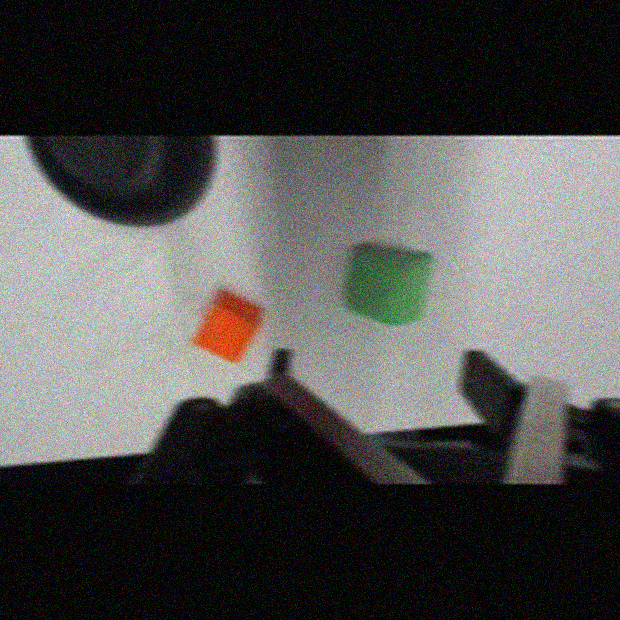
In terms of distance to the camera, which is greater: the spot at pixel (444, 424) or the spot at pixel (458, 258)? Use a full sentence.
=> Between the spot at pixel (458, 258) and the spot at pixel (444, 424), the one that lies farther from the camera is the spot at pixel (444, 424).
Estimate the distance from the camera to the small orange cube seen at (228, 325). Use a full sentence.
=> The distance between the lens and the small orange cube seen at (228, 325) is 36.9 cm.
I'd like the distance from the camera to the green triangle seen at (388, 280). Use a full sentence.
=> The camera is separated from the green triangle seen at (388, 280) by 37.0 cm.
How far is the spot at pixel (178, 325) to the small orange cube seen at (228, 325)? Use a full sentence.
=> distance from the spot at pixel (178, 325) to the small orange cube seen at (228, 325) is roughly 8.6 cm
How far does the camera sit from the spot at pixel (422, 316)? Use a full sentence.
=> The camera sees the spot at pixel (422, 316) at a depth of 43.4 cm.
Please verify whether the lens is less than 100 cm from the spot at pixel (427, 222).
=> Yep.
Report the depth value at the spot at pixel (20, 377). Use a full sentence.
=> The spot at pixel (20, 377) is at a depth of 42.5 cm.
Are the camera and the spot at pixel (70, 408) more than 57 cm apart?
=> Nope.
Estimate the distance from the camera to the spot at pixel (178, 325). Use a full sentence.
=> From the viewpoint of this photo, the spot at pixel (178, 325) is 41.5 cm away.
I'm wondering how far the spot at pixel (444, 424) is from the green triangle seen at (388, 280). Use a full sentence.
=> Taking depth into account, the green triangle seen at (388, 280) and the spot at pixel (444, 424) are 26.1 cm apart.
